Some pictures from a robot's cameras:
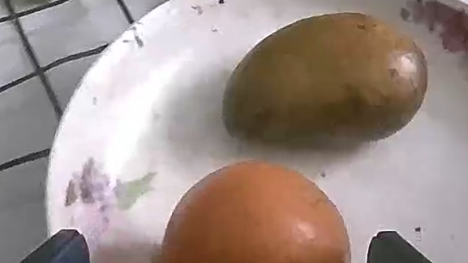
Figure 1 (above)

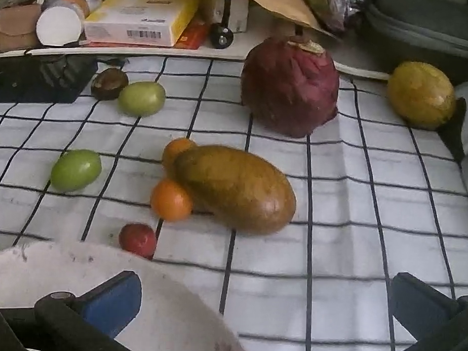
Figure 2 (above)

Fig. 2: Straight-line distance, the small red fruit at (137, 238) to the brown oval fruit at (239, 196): 0.06 m.
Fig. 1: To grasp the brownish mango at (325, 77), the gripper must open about 0.05 m.
